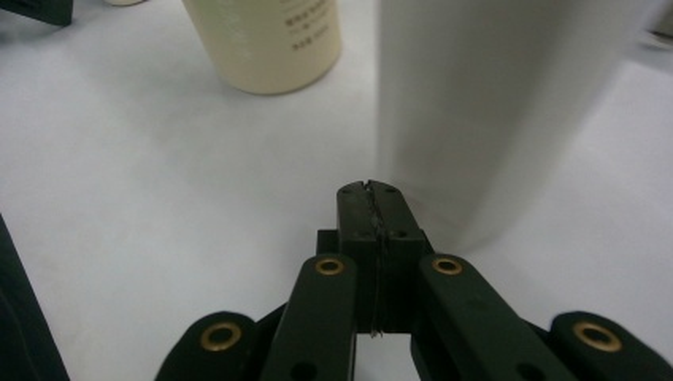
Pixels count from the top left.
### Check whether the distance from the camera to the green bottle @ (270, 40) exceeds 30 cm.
No.

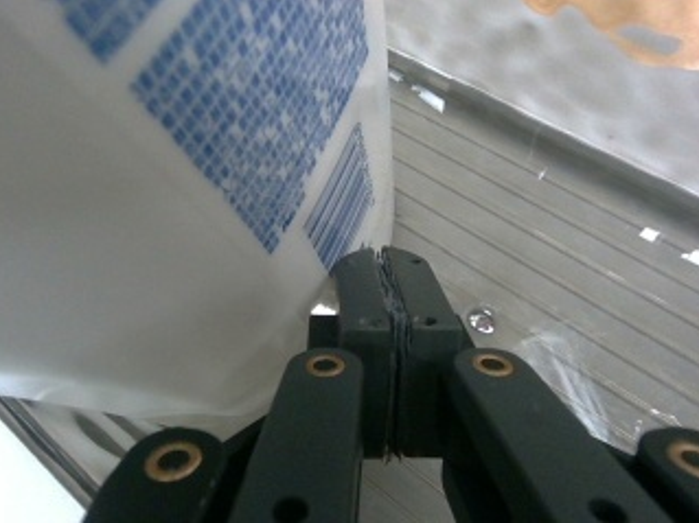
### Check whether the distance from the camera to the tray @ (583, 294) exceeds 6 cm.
Yes.

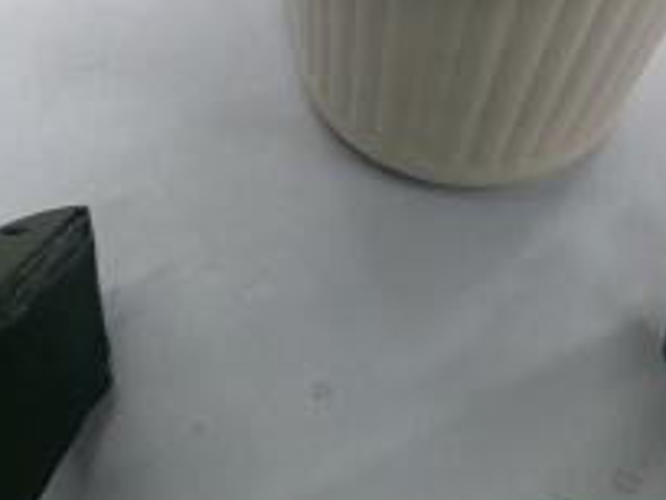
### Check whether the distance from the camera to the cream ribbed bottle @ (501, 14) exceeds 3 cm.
Yes.

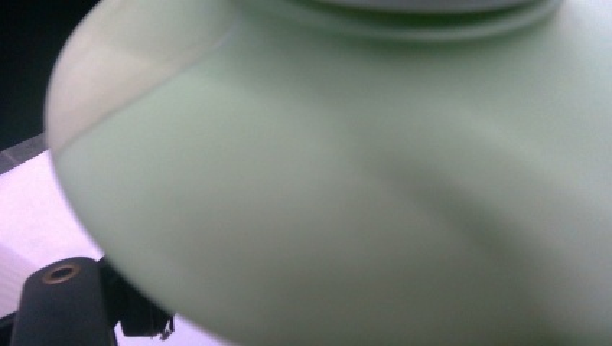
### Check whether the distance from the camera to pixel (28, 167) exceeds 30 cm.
Yes.

